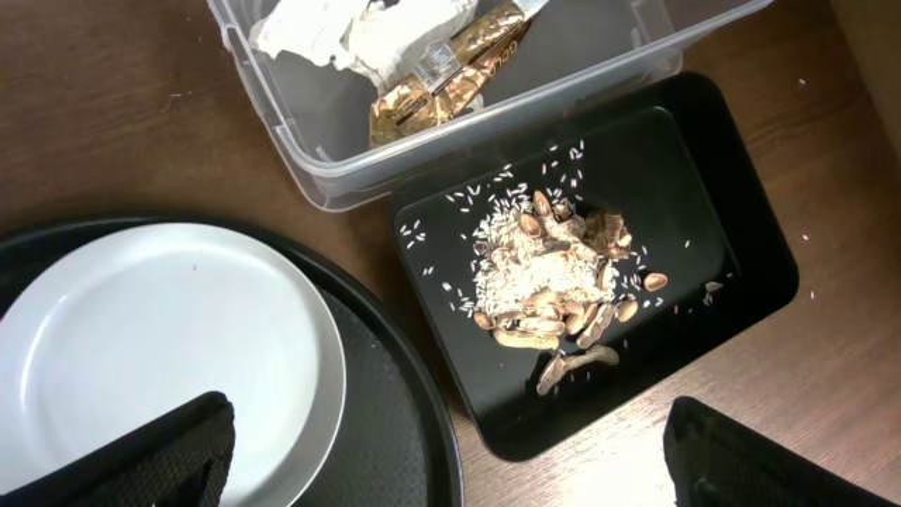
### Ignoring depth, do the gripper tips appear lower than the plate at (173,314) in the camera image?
Yes.

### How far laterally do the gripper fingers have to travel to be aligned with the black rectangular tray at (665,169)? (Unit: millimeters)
Right 173 millimeters.

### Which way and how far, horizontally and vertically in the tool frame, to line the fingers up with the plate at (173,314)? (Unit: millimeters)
Left 165 millimeters, down 77 millimeters.

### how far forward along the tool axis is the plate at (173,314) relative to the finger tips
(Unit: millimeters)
Approximately 160 millimeters.

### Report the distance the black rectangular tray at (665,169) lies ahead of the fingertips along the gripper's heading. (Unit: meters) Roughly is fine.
Approximately 0.29 meters.

